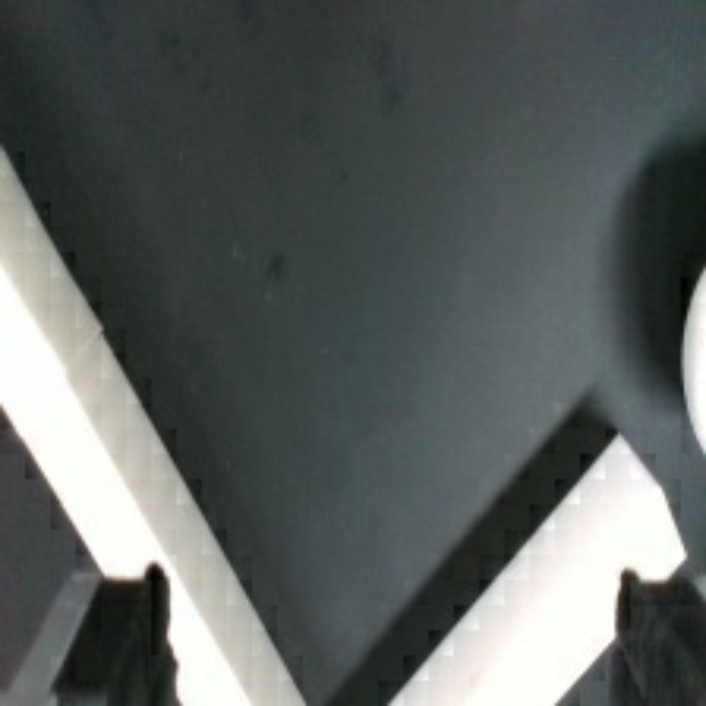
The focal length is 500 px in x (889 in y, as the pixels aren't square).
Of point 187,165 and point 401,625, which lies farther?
point 401,625

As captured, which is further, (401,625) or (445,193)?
(401,625)

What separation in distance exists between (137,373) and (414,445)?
11.4 cm

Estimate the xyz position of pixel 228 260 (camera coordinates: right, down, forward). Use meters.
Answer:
(-0.051, -0.019, 0.195)

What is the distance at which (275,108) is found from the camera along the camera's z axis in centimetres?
18.6

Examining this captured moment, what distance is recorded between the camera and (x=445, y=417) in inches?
8.23

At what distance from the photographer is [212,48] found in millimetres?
182

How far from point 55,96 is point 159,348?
0.063 m

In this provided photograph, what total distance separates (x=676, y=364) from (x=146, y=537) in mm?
214

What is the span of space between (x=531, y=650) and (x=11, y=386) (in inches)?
7.69

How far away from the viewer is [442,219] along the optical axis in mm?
195

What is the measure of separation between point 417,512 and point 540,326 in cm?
6.8

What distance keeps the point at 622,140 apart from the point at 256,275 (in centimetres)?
14.5

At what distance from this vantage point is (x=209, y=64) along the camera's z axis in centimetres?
18.3

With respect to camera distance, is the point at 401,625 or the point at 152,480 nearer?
the point at 152,480

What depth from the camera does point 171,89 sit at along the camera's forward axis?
18.4cm

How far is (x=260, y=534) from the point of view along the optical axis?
0.704ft

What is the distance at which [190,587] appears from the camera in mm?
187

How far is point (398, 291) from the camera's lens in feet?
0.654

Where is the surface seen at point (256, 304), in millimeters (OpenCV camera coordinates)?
(-40, -10, 198)

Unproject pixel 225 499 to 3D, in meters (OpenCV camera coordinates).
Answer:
(-0.056, 0.036, 0.211)
